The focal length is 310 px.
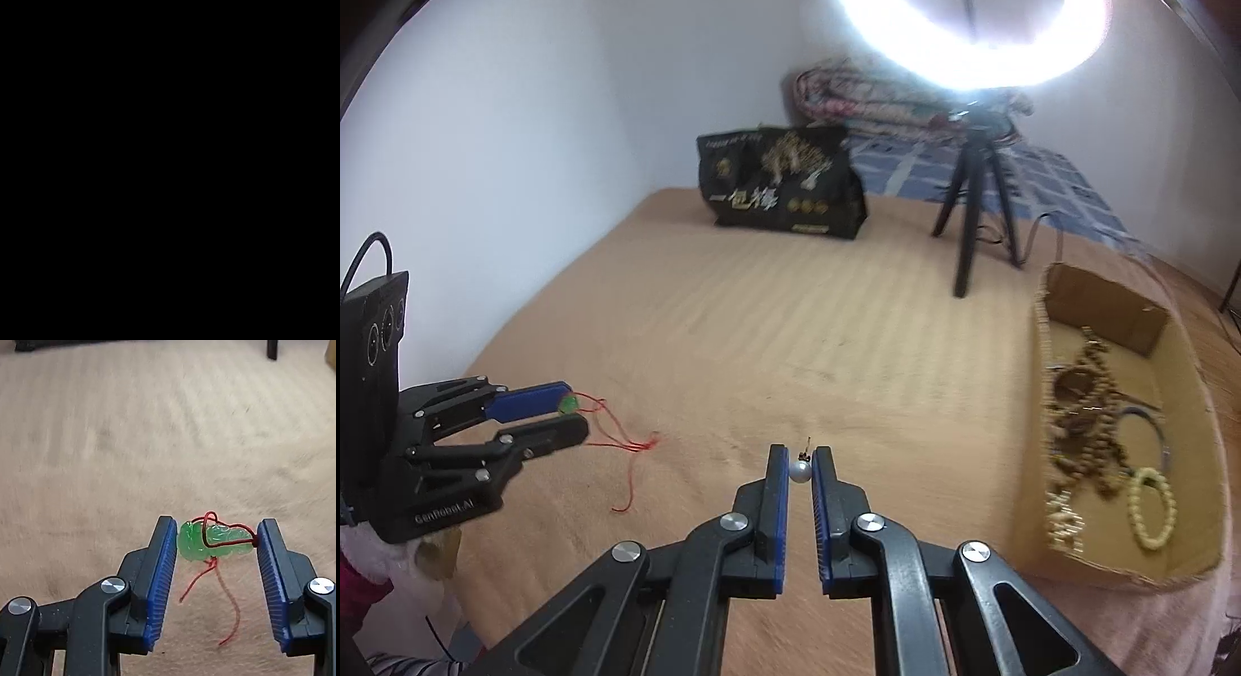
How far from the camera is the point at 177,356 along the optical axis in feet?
1.187

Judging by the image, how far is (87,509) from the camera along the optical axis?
0.762 ft

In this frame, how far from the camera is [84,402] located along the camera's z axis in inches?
12.03

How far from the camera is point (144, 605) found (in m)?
0.077

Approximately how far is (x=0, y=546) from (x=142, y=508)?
4.52 inches

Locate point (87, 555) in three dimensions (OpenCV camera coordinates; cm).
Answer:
(-5.7, 3.4, 21.2)

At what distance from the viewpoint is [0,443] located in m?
0.270

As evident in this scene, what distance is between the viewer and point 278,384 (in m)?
0.333

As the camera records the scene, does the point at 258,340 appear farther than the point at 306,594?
Yes

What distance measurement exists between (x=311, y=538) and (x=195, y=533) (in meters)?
0.134

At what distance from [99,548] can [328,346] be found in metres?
0.396

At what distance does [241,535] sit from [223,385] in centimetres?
25.6

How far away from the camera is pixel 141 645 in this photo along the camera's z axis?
7.2 centimetres

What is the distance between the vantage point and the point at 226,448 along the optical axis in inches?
10.60

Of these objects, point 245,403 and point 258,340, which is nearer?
point 245,403

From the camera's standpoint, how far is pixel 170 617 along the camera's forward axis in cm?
18.9

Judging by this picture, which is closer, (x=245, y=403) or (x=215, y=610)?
(x=215, y=610)

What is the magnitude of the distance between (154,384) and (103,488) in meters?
0.149

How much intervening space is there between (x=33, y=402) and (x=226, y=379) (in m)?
0.221

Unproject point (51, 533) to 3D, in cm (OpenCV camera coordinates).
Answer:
(-8.6, 2.1, 22.0)

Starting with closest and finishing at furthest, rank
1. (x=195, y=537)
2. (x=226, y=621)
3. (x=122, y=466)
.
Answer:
(x=195, y=537), (x=226, y=621), (x=122, y=466)

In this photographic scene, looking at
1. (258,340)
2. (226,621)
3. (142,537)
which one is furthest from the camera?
(258,340)

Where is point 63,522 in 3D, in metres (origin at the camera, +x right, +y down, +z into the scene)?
(-0.078, 0.013, 0.226)
